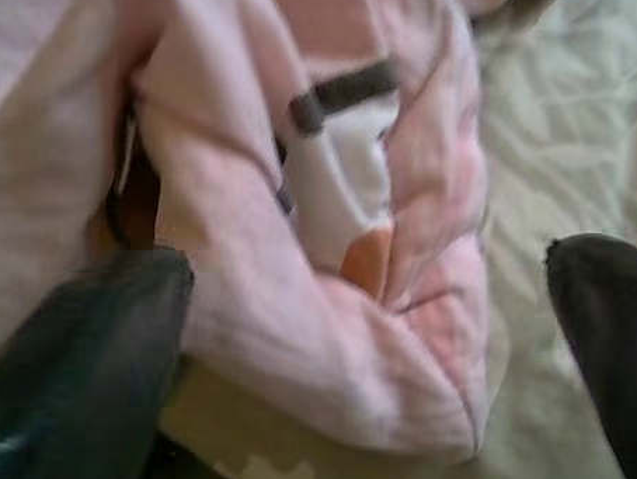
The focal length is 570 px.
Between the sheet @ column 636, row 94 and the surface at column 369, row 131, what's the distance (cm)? 13.5
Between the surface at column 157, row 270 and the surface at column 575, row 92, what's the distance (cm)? 19.1
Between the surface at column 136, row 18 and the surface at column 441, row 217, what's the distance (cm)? 9.7
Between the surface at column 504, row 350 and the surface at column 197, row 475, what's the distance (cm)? 12.7
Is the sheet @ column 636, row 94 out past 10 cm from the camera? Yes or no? Yes
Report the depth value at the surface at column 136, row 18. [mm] 124
